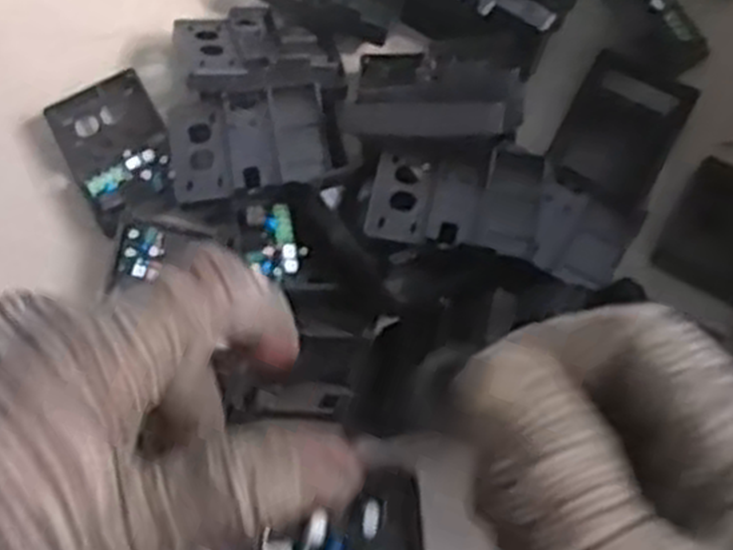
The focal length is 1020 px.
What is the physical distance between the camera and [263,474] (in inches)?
9.96

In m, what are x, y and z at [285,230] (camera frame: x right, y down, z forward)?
(-0.064, -0.035, 0.778)

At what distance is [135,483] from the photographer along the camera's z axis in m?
0.247

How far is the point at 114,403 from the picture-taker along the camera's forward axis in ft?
0.785

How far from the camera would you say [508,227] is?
74.8 cm

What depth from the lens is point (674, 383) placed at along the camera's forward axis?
0.798ft

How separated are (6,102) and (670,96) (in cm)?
56.3

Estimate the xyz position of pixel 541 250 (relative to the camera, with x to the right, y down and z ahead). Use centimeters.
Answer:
(12.8, -1.9, 77.5)

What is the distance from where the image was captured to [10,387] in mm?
233

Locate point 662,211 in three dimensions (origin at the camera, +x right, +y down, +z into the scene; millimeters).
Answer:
(238, -53, 857)

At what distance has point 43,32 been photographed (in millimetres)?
872

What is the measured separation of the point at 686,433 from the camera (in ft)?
0.776

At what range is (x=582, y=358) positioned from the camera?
0.842 ft
